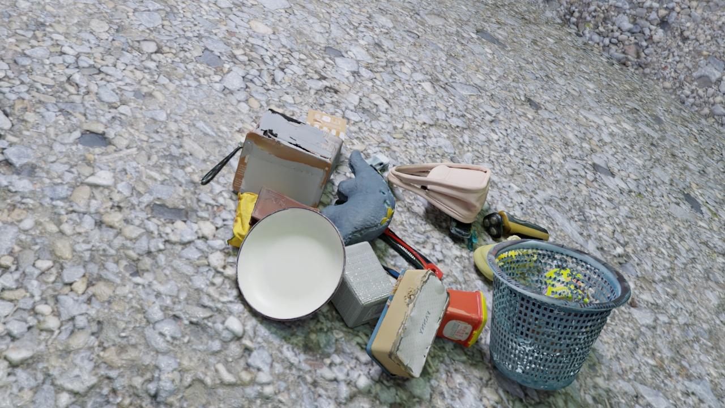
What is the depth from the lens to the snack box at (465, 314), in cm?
92.7
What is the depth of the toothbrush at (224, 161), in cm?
109.8
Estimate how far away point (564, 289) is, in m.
0.98
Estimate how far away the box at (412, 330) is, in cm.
84.8
